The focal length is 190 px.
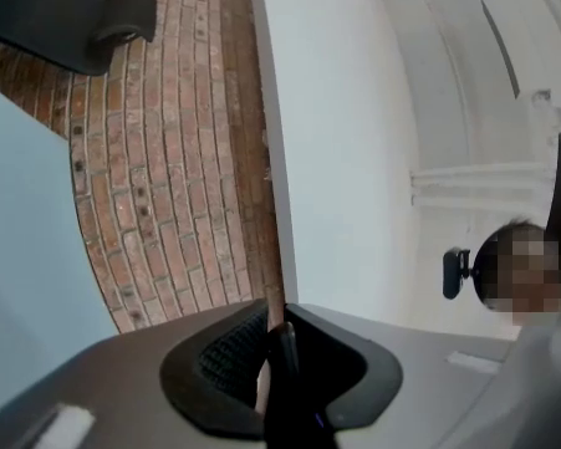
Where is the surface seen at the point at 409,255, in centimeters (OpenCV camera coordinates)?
(116.4, 29.3, 151.8)

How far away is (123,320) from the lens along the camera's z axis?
19.23 inches

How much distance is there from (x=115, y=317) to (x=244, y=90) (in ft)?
3.113

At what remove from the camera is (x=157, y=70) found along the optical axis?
1.419ft

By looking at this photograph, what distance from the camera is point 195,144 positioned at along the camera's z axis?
0.563 metres

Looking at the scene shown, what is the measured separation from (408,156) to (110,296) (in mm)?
1949

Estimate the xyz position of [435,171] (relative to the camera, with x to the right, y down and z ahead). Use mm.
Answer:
(1205, -394, 1191)

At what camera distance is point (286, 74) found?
1.864ft

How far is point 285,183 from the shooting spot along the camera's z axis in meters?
0.650

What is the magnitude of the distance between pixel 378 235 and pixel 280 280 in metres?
0.665

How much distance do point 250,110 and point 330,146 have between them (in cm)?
35.7

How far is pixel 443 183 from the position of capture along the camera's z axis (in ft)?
3.829

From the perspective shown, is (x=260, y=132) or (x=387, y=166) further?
(x=387, y=166)

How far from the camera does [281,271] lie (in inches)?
33.60

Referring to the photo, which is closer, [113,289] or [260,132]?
[113,289]

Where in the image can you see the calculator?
[291,418]

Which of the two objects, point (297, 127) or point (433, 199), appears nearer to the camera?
point (297, 127)

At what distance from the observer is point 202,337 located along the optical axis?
64 millimetres
